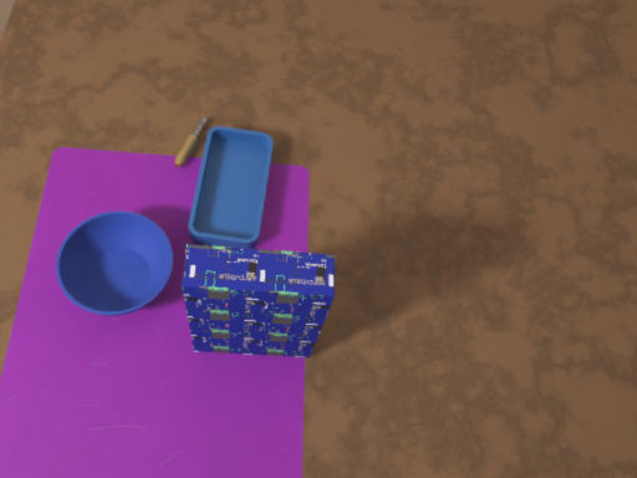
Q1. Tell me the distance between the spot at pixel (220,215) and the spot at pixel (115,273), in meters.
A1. about 0.124m

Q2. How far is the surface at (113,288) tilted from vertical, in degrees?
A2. about 90 deg

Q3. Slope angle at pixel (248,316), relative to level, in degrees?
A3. about 90 deg

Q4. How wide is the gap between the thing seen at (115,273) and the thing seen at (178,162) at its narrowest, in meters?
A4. about 0.088m

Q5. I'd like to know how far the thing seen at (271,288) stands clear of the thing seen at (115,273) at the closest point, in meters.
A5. about 0.036m

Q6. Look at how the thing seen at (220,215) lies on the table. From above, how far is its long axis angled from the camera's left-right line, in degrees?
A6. about 84 deg

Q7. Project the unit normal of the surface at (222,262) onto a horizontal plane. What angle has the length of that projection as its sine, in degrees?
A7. about 0 deg

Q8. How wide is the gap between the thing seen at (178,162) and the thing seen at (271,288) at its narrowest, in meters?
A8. about 0.174m

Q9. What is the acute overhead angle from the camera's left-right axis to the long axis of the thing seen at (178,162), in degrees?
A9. about 69 deg

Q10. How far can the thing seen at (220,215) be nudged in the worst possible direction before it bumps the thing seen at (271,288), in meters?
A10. about 0.077m

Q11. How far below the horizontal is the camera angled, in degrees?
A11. about 64 deg

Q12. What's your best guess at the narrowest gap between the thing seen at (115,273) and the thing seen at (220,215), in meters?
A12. about 0.029m

